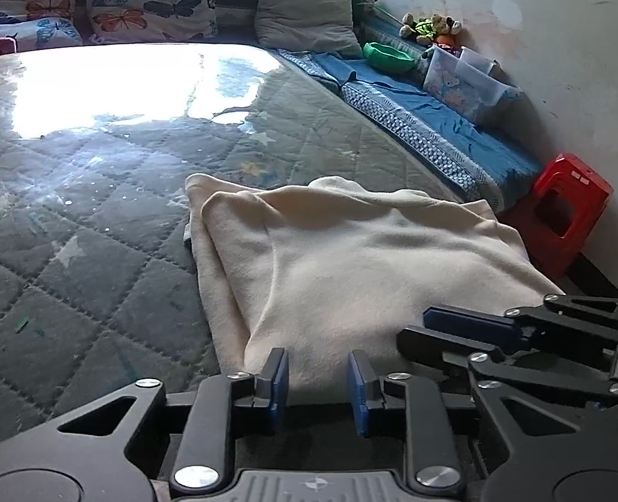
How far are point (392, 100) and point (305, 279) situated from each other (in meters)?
1.59

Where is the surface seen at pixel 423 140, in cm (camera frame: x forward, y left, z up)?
(146.4, -42.9, 41.9)

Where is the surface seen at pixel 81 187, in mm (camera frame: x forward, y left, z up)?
(244, 153, 43)

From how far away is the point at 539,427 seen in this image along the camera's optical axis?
0.07 meters

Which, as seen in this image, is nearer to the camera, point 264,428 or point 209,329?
point 264,428

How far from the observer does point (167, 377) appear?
0.17 metres

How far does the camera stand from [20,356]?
5.83 inches

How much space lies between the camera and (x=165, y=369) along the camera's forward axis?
0.570 ft

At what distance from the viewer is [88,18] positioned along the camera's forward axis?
1304mm

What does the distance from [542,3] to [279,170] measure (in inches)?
77.31

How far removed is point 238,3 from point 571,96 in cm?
166.7

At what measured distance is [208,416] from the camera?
8.0 cm

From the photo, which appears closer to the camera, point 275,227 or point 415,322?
point 415,322

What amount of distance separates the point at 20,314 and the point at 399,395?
178 mm

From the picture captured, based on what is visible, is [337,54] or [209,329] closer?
[209,329]

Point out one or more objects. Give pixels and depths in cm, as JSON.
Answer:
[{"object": "cream garment", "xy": [349, 256], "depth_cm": 24.1}, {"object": "plastic box", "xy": [472, 84], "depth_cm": 168.9}, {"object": "blue sofa", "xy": [427, 118], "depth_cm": 159.2}, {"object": "red stool", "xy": [566, 206], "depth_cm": 145.9}]

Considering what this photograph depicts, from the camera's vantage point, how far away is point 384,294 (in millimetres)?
221

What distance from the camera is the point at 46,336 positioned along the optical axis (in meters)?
0.16
